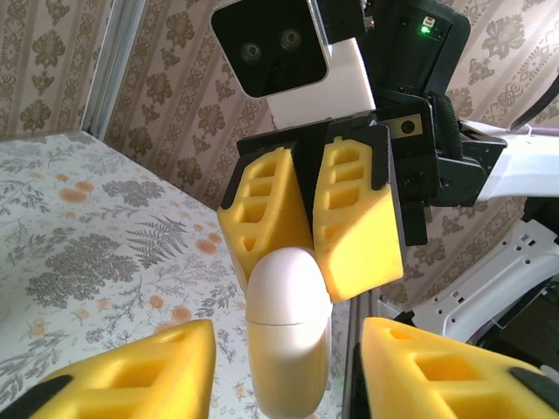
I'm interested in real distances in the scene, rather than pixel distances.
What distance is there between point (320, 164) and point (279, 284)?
0.090 m

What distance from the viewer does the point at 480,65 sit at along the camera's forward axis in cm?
61.4

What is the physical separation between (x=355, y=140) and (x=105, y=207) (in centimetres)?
55.9

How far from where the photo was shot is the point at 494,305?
1.340 feet

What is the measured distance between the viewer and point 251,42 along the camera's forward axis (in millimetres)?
144

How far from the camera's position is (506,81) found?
2.011ft

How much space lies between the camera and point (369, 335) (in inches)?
3.23

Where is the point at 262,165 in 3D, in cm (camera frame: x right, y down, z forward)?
(-0.8, -1.9, 14.4)

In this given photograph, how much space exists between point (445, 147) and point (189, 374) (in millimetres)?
222

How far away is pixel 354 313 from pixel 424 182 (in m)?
0.575

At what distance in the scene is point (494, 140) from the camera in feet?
0.854

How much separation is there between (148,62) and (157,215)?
1.195 ft

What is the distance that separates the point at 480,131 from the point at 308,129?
7.70 inches

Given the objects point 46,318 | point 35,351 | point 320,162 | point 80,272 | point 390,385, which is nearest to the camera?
point 390,385

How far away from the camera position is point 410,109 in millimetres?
155

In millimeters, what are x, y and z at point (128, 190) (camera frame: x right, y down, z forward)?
(-300, -38, 661)

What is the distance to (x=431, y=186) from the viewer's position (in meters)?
0.160

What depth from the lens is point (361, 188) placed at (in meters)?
0.113

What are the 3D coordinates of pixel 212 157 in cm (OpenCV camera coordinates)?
(-16.2, -12.2, 78.9)

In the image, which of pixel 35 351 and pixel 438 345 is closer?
pixel 438 345

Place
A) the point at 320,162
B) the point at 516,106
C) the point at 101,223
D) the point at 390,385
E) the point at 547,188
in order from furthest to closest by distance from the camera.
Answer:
the point at 516,106, the point at 101,223, the point at 547,188, the point at 320,162, the point at 390,385

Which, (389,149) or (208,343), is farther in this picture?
(389,149)

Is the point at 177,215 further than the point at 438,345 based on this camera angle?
Yes
